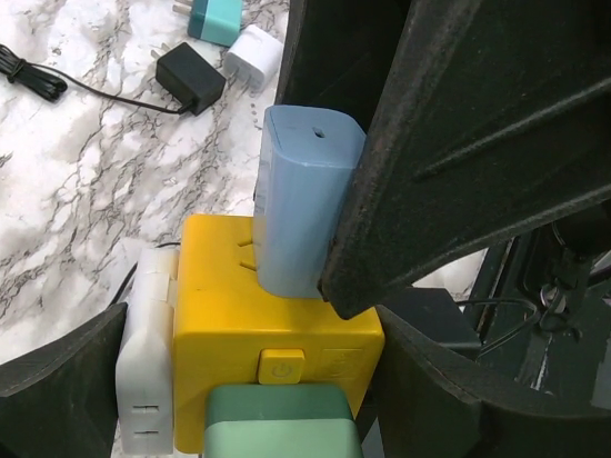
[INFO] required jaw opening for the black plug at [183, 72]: 0.038m
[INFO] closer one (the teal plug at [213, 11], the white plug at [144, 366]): The white plug
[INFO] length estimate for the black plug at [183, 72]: 0.054m
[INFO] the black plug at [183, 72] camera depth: 0.356m
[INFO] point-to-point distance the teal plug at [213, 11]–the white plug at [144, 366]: 0.363m
